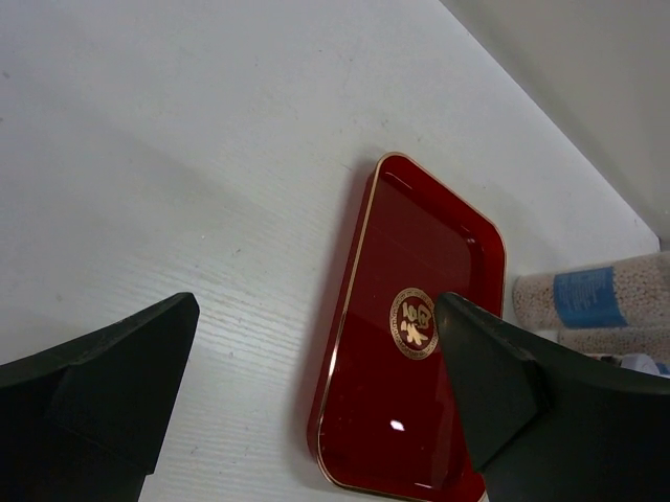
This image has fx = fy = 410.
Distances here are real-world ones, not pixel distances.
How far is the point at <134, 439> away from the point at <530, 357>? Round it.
10 cm.
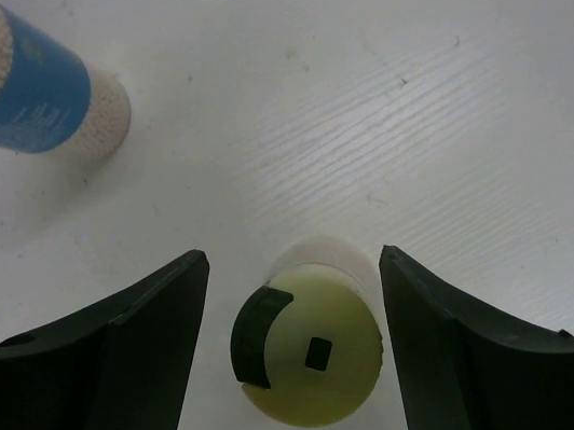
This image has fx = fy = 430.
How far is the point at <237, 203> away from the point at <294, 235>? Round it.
4 cm.
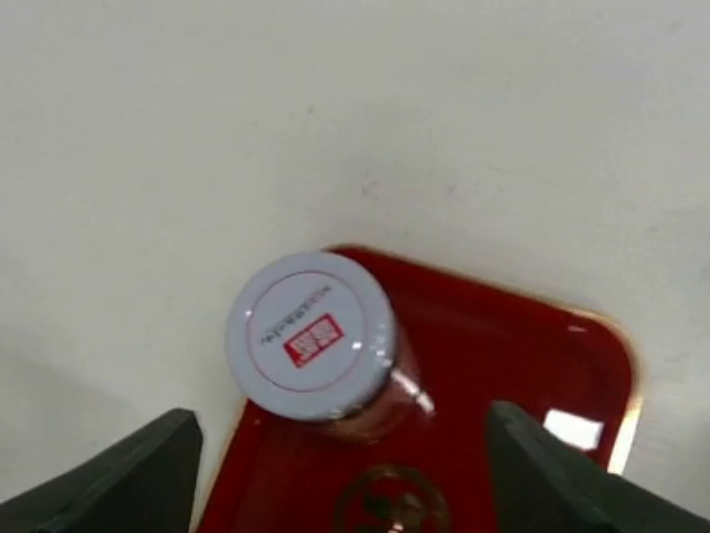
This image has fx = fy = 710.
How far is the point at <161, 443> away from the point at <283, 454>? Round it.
22 cm.
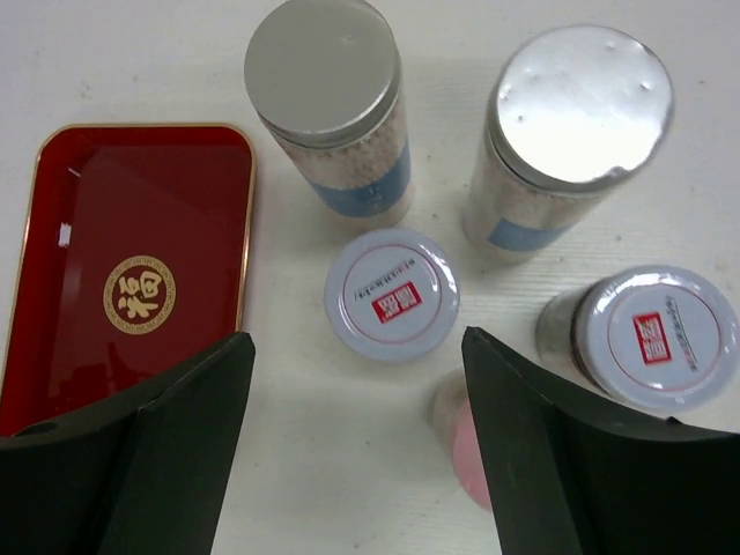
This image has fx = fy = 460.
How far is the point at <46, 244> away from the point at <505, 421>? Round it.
35 cm.
